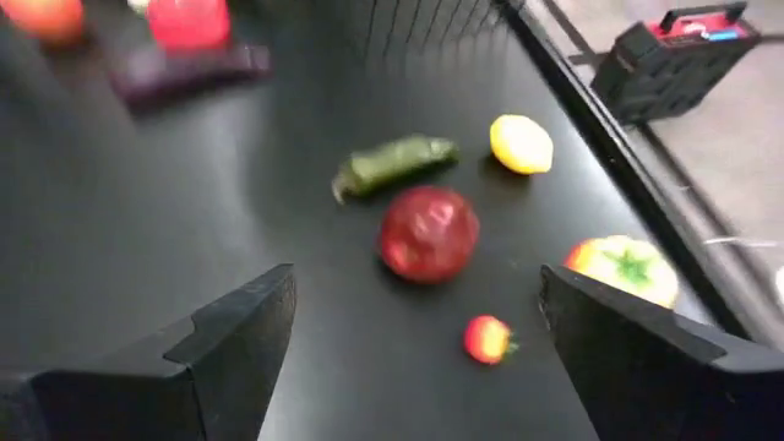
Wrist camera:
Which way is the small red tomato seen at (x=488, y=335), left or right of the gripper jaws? right
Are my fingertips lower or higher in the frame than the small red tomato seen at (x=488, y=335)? higher
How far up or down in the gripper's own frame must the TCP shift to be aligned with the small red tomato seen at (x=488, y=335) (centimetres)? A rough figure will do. down: 13 centimetres
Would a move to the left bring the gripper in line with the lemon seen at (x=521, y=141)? nope
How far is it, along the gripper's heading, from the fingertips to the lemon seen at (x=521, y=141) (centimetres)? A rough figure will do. 30 centimetres
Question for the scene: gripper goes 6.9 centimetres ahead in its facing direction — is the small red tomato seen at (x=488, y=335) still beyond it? yep
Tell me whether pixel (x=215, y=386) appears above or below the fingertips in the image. below
